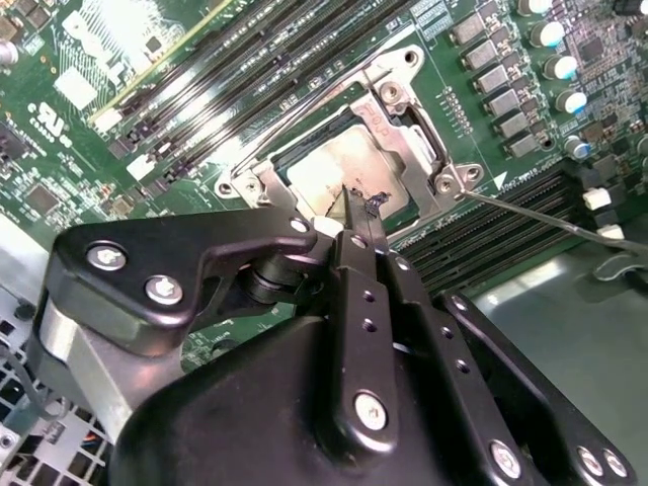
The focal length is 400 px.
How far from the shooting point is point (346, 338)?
3.01 inches

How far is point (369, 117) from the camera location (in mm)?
150

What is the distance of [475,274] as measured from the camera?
0.654 ft

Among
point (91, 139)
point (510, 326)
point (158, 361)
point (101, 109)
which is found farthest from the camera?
point (510, 326)

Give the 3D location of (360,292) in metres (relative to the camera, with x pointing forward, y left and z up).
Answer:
(0.094, -0.009, -0.012)

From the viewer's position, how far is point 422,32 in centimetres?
14.8

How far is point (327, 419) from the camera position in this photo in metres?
0.062

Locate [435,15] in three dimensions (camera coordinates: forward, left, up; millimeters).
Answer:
(145, -41, 82)

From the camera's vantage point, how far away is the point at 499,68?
147 mm

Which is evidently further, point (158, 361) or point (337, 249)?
point (337, 249)

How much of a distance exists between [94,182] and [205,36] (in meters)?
0.083

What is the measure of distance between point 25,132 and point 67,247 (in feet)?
0.448

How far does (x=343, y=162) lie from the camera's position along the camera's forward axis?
6.50 inches

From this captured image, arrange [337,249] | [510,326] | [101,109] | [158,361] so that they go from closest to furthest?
[158,361] → [337,249] → [101,109] → [510,326]

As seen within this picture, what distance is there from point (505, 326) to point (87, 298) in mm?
181

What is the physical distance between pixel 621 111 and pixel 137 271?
188 millimetres

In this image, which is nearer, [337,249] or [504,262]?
[337,249]

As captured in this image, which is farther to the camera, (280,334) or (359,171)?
(359,171)

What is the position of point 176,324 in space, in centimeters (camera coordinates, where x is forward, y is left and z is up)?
(6.7, 2.5, -1.4)

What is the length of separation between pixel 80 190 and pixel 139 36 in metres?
0.075

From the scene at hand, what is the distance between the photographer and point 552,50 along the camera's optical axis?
0.150 meters

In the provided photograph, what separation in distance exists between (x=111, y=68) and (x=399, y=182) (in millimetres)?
123

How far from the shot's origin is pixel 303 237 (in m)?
0.110
